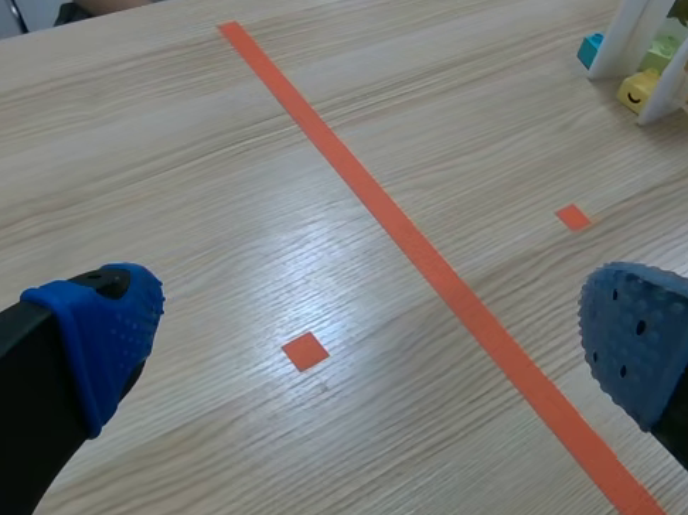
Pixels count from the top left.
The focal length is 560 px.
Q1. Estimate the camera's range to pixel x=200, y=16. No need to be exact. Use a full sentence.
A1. Measured from the camera, pixel x=200, y=16 is 0.50 m away.

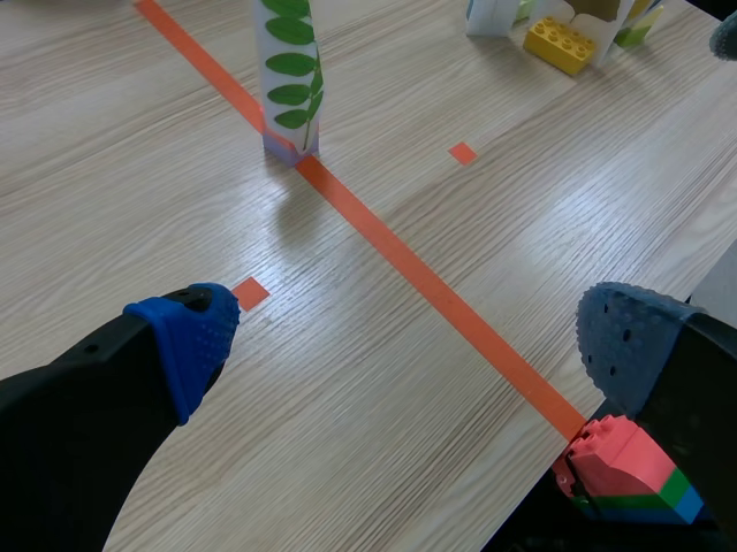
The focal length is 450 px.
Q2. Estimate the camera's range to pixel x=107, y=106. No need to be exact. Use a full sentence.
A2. Measured from the camera, pixel x=107, y=106 is 0.36 m away.

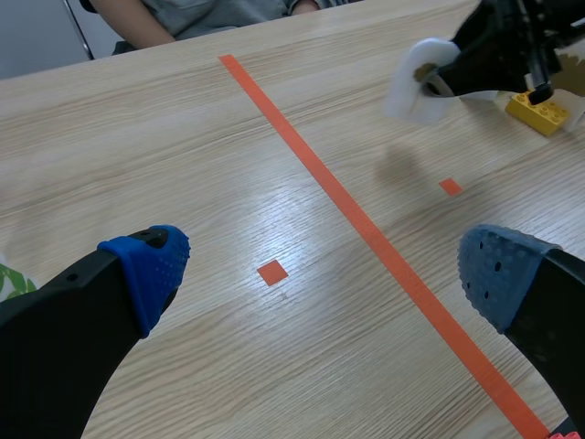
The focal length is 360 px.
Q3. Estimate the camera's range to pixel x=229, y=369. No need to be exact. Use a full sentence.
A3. Measured from the camera, pixel x=229, y=369 is 0.26 m away.

